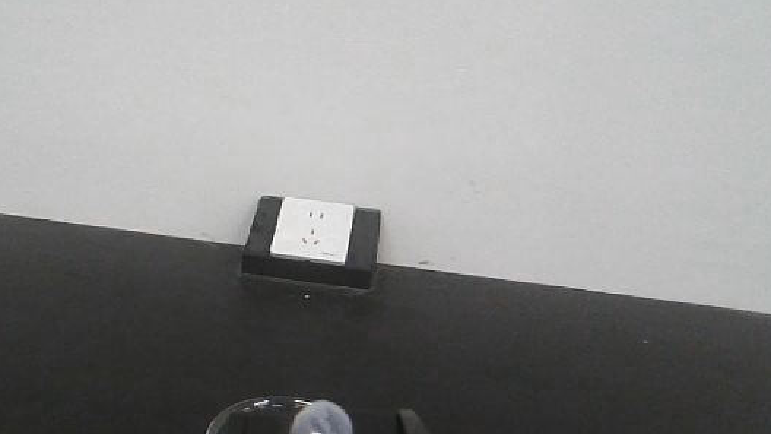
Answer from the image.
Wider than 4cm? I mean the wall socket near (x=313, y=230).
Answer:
yes
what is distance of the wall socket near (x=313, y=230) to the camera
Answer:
about 0.808m
